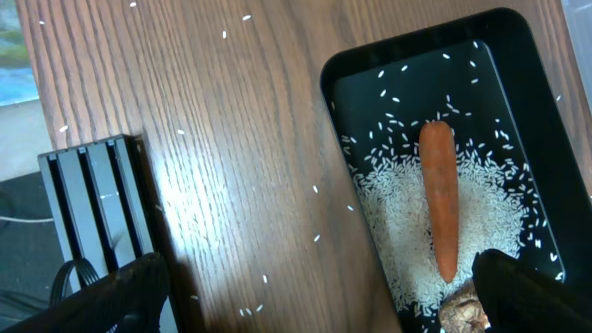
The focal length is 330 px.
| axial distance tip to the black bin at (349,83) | 20.8 centimeters. |
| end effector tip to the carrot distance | 19.0 centimeters. |
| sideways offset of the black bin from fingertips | Right 2.4 centimeters. |
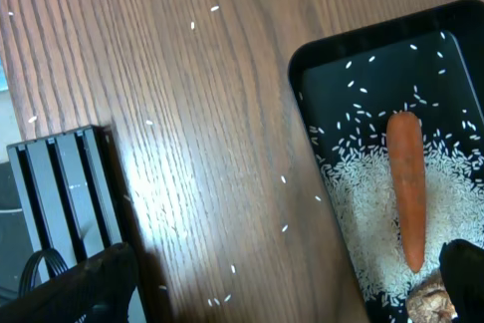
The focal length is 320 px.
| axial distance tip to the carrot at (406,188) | 14.7 centimeters. |
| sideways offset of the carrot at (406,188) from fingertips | Right 9.5 centimeters. |
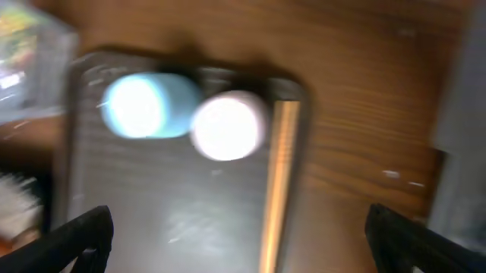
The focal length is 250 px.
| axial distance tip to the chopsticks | 17.8 centimeters. |
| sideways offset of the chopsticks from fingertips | Right 4.4 centimeters. |
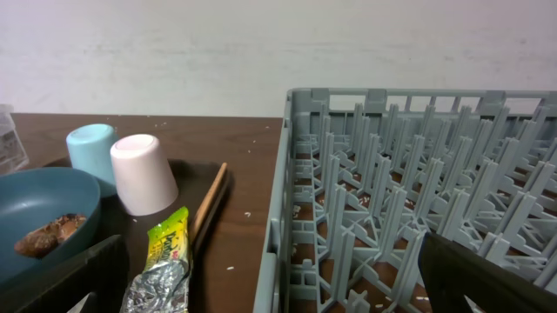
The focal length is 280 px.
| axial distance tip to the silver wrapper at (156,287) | 9.9 centimeters. |
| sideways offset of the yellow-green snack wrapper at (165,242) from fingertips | Left 11.2 centimeters. |
